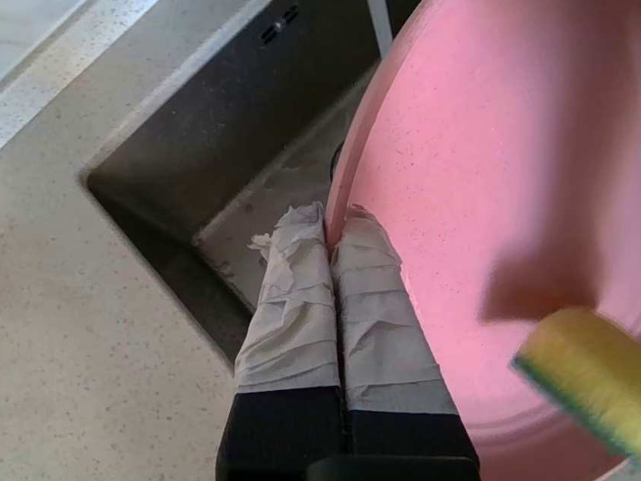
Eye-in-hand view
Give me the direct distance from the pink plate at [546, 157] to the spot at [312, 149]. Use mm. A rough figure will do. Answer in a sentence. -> The segment joining the pink plate at [546, 157] and the spot at [312, 149] has a length of 514mm.
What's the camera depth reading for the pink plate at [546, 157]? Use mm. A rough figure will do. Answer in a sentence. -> The camera depth at the pink plate at [546, 157] is 174mm.
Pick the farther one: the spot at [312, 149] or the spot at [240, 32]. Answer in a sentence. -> In this photo, of the spot at [312, 149] and the spot at [240, 32], the more distant one is the spot at [312, 149].
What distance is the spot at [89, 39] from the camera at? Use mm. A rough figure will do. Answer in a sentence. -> The z-distance from the camera to the spot at [89, 39] is 502mm.
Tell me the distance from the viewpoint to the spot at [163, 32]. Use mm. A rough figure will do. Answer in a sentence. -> In camera coordinates, the spot at [163, 32] has a depth of 518mm.
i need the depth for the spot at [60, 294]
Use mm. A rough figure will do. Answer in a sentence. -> The range from the camera to the spot at [60, 294] is 432mm.
